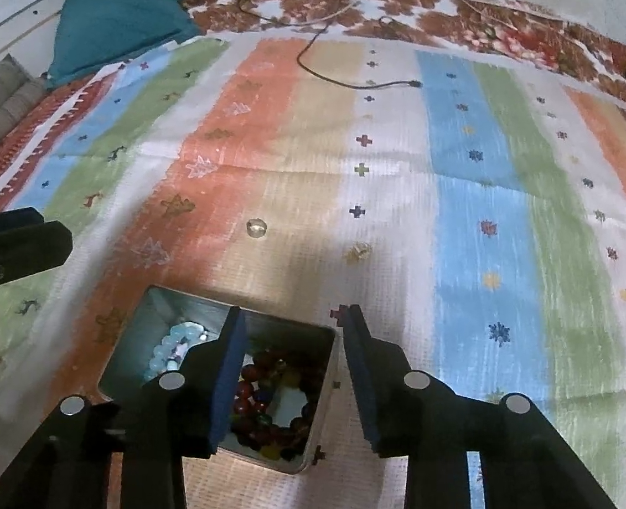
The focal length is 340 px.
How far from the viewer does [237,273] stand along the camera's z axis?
300 mm

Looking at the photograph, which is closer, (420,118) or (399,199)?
(399,199)

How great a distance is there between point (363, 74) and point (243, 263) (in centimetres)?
38.4

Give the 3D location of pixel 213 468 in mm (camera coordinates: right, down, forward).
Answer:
(-68, 153, 199)

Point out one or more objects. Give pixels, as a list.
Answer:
- metal tin (321, 395)

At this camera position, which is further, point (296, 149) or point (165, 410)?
point (296, 149)

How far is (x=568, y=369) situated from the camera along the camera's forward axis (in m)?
0.225

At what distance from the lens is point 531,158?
1.234 feet

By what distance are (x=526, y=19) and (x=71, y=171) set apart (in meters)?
1.073

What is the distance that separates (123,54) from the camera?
1.990 feet

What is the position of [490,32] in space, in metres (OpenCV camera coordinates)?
(0.436, -0.526, 0.610)

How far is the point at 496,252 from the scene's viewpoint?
0.980ft

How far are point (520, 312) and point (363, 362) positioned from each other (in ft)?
0.806

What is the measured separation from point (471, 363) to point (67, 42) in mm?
1070

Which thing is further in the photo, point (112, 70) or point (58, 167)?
point (112, 70)

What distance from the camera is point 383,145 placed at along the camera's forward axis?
0.389m

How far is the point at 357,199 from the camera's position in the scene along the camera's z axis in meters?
0.343

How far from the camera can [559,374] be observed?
22.4 cm
